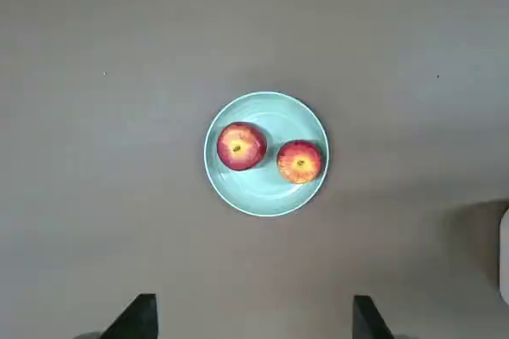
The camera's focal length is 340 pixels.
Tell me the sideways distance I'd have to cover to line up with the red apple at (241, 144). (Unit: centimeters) 4.6 centimeters to the left.
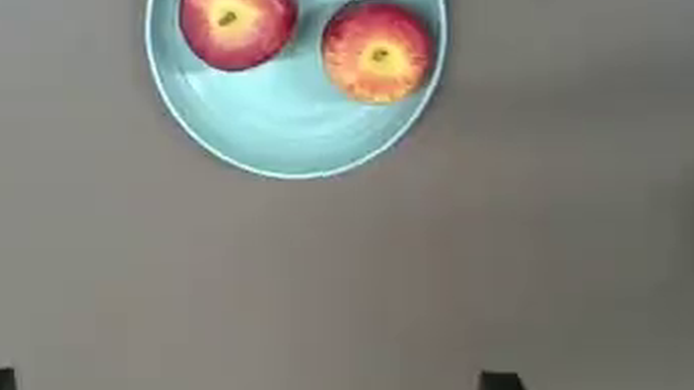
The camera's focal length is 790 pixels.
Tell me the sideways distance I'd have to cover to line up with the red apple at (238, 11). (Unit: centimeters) 3.1 centimeters to the left.
